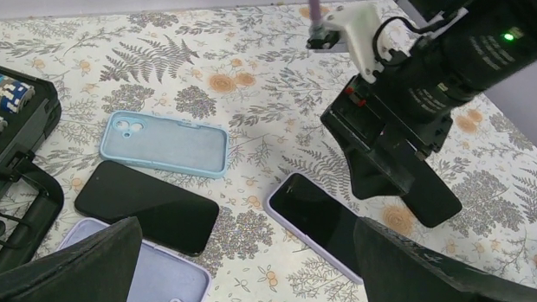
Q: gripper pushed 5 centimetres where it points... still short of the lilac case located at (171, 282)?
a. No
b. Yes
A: b
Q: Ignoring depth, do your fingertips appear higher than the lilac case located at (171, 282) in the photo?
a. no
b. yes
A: b
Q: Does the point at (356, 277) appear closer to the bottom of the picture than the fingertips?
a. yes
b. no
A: a
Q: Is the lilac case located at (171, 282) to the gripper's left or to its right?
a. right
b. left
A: b
